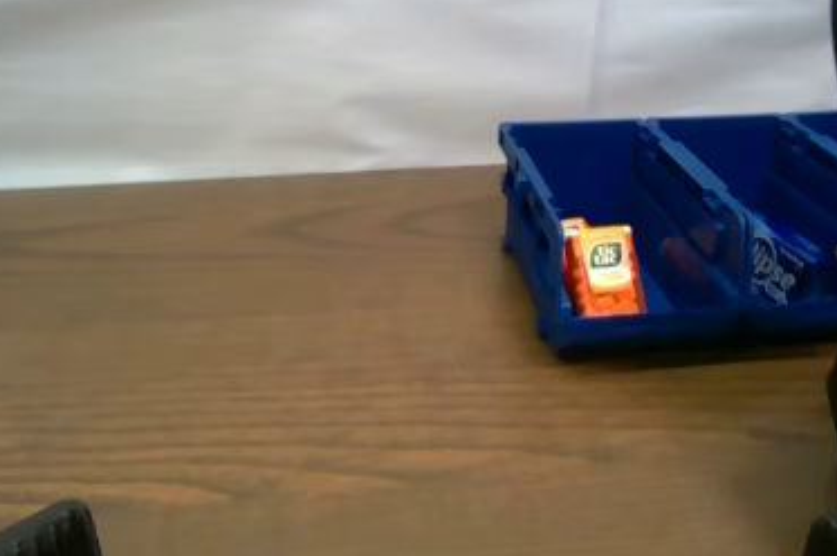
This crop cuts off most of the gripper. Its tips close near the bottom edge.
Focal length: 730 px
**The orange box at (602, 267) — how far ahead of the fingertips along the approach axis?
[1] 11.7 inches [2] 6.3 inches**
[1]

**Please report the left/right offset of the orange box at (602, 267) from the gripper.
[1] left 2.9 inches [2] right 2.9 inches**
[2]

